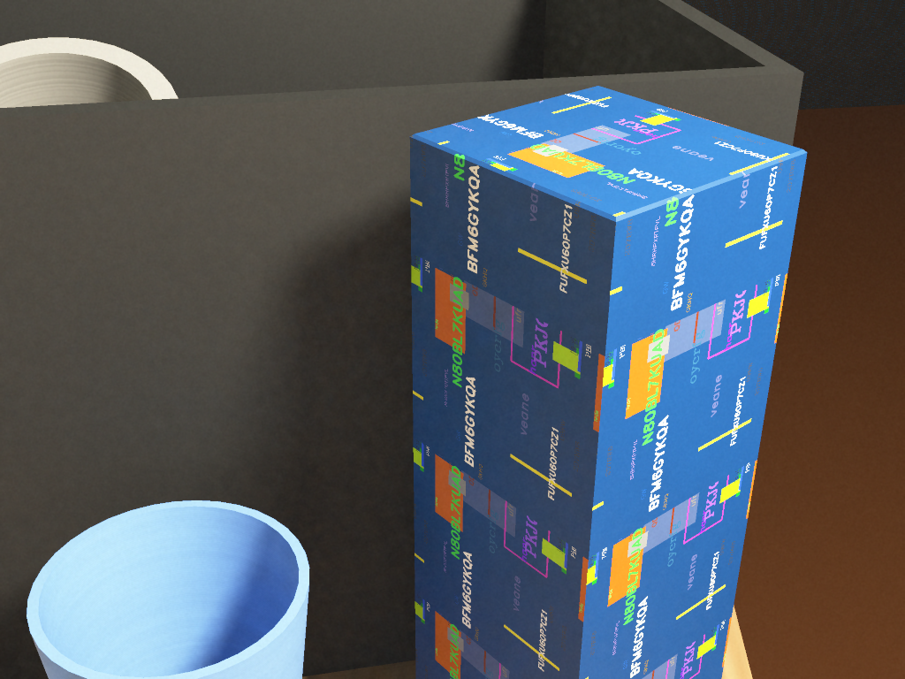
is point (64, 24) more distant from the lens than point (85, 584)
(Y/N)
Y
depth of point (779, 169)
about 28.5cm
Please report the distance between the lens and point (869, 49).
about 405.3cm
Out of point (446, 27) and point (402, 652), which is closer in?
point (402, 652)
